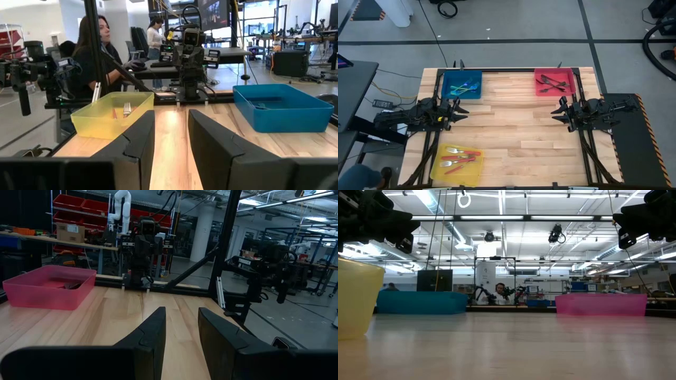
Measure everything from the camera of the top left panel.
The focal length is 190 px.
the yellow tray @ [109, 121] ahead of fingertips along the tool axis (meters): 0.358
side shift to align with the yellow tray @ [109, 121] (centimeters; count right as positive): -13.5
